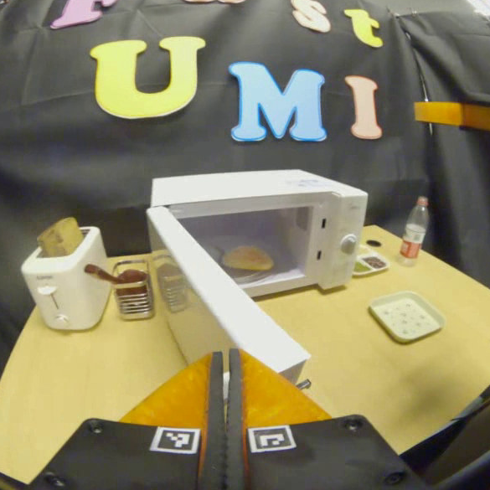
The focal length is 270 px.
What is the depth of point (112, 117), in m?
0.642
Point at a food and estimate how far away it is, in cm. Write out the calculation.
Pixel: (248, 259)
Endpoints: (223, 256), (272, 259)
Size in pixels = √((272 - 223)² + (259 - 256)²) = 49 px
Physical size ≈ 12.3 cm
Distance = focal length × physical size / size in pixels = 270 × 12.3 / 49 = 67.8 cm
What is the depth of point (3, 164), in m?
0.576
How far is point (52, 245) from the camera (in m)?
0.468
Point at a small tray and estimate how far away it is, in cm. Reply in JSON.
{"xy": [409, 317], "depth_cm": 47.9}
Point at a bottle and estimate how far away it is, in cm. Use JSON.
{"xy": [420, 213], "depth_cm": 61.9}
